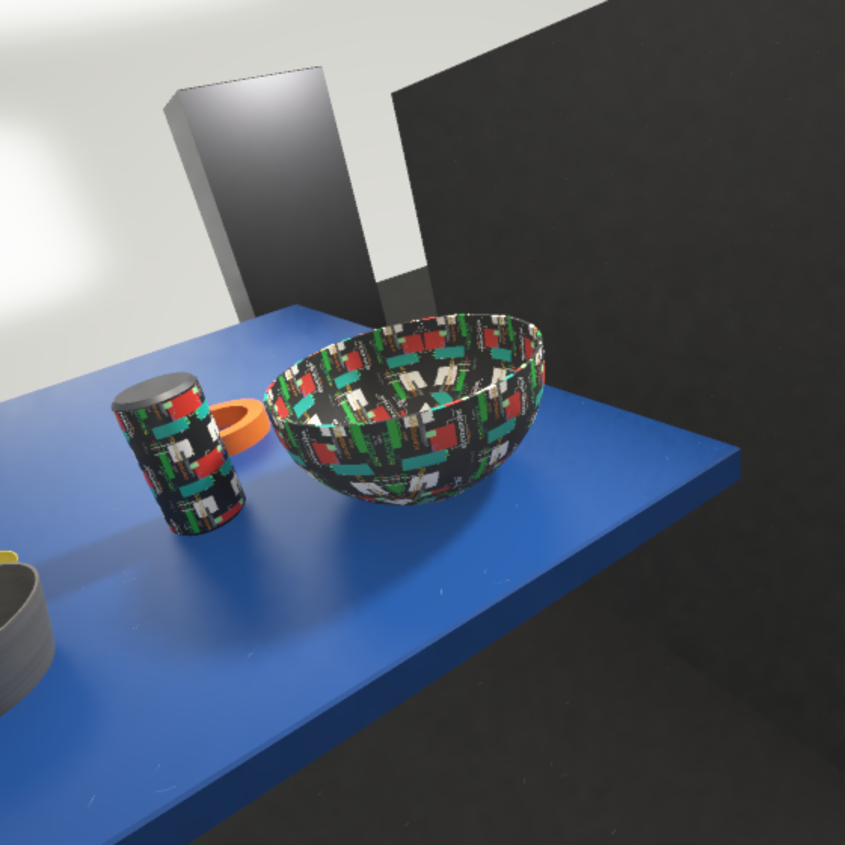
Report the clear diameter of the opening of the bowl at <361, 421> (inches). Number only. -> 8.3
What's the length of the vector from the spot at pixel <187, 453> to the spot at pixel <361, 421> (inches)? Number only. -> 6.2
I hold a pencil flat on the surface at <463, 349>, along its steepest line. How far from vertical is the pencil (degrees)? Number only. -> 12
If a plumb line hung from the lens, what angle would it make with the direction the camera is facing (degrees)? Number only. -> 65
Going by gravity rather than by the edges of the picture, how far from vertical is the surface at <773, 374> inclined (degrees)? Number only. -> 0
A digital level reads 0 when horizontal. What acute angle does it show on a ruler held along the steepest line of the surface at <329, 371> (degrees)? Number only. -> 84
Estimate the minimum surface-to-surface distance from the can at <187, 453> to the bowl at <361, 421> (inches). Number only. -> 2.0
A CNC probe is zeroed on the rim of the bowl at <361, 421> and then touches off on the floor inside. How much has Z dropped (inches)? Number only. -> 3.7
